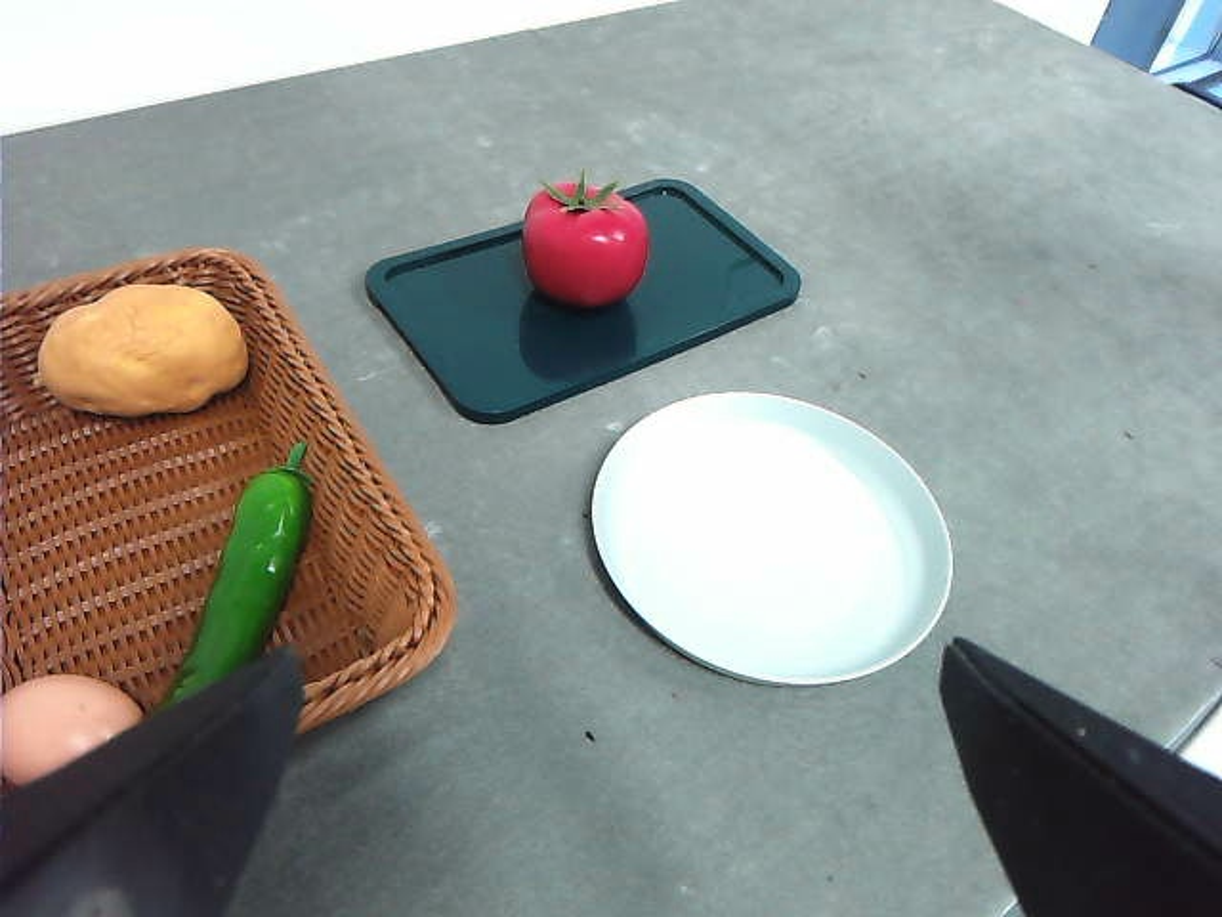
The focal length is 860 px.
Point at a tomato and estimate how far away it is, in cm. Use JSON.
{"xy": [587, 247], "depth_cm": 52.4}
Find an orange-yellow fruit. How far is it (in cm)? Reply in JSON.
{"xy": [144, 348], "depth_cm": 42.1}
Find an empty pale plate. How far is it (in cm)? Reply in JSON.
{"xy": [768, 537], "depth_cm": 46.3}
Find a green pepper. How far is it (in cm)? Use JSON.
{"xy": [251, 575], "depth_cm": 37.5}
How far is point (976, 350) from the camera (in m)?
0.592
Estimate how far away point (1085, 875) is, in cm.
9.0
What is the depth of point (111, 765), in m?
0.089
